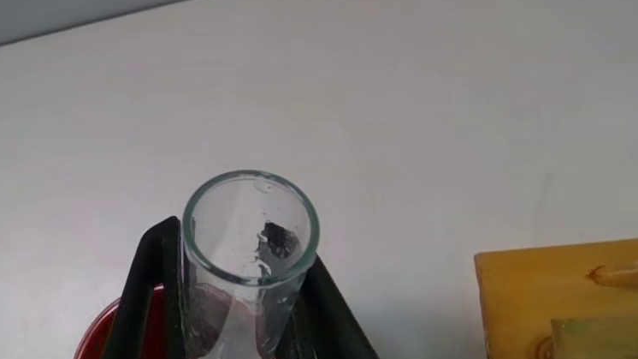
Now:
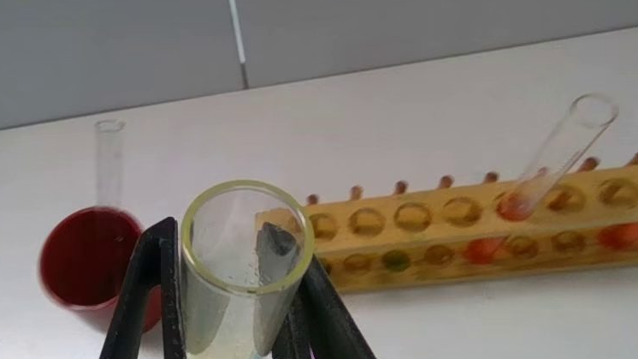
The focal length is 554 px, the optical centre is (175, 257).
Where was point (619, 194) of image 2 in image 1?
out of view
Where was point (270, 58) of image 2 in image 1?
out of view
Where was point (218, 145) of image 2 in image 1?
[372, 66]
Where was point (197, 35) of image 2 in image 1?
out of view
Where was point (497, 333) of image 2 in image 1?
out of view
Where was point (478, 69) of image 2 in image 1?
out of view
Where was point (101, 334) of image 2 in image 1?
out of view
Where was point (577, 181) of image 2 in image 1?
out of view
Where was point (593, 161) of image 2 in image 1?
out of view
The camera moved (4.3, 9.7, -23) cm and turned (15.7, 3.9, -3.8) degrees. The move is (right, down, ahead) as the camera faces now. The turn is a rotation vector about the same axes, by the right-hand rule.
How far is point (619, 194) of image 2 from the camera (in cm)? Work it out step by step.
In image 1: out of view, so can't triangulate
Estimated depth ~ 34.1 cm
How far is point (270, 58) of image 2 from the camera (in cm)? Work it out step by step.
In image 1: out of view, so can't triangulate
Estimated depth ~ 50.8 cm
